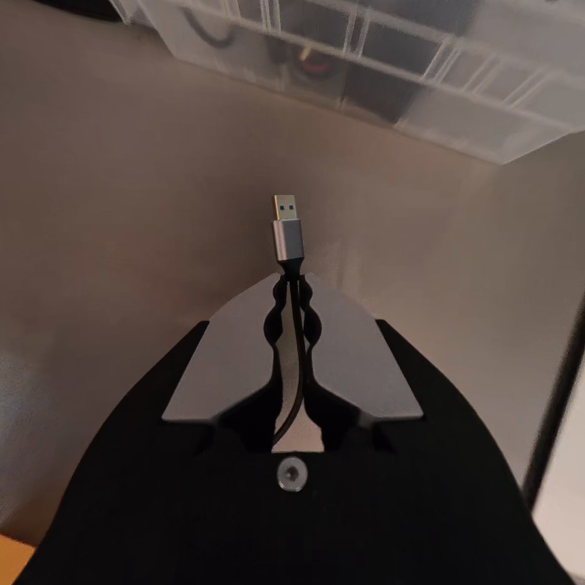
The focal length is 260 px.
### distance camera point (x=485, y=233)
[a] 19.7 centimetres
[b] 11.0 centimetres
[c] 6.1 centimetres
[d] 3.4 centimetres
a

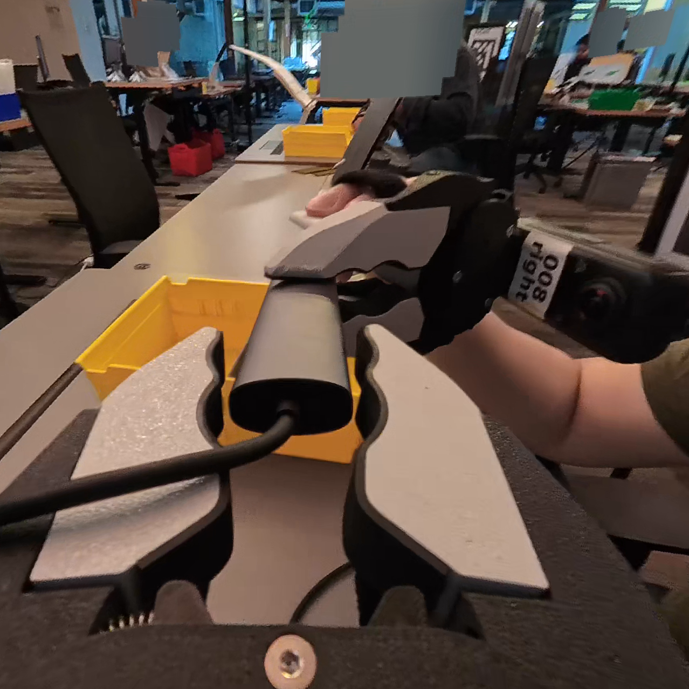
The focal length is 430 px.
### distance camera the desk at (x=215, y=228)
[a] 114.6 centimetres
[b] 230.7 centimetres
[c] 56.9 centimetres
a

